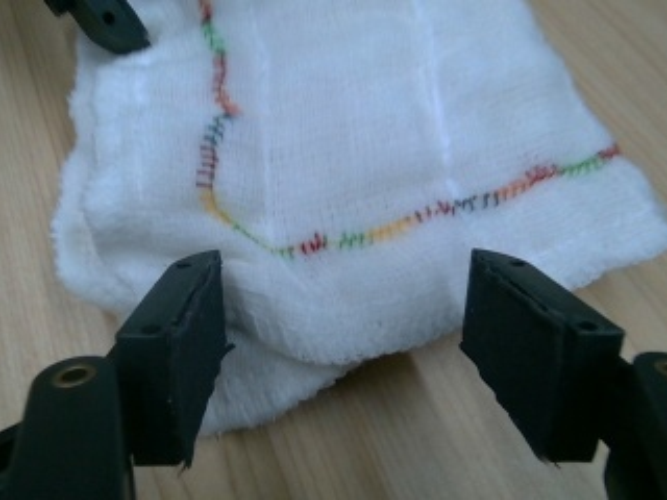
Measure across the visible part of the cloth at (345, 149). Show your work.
Actual span ~ 14.4 cm
Endpoints: (60, 270), (559, 59)
Span in the image = sqrt((559 - 60)**2 + (270 - 59)**2) = 542 px
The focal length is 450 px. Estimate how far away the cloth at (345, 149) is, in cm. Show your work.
Depth = focal length * actual span / span in the image = 450 * 14.4 / 542 = 12.0 cm
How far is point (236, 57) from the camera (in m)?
0.122
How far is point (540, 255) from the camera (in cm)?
11.6
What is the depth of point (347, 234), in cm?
11.3
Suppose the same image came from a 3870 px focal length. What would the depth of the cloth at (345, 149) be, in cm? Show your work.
Depth = focal length * actual span / span in the image = 3870 * 14.4 / 542 = 102.8 cm
